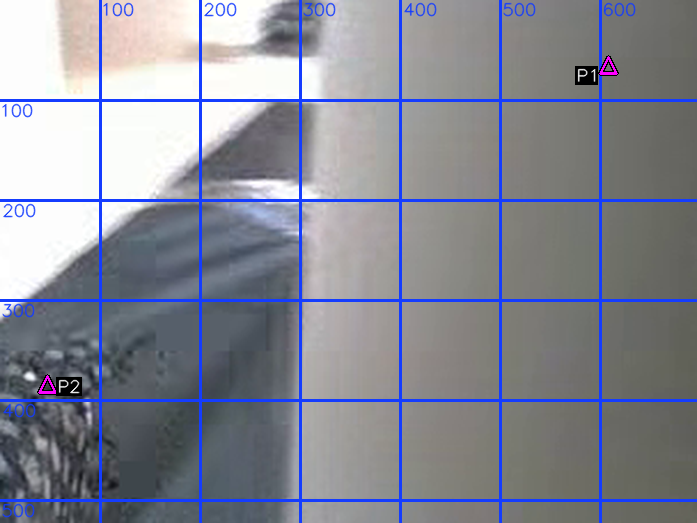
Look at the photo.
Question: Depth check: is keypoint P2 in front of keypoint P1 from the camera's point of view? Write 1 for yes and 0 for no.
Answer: 0

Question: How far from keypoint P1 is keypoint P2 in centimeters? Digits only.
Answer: 5.8

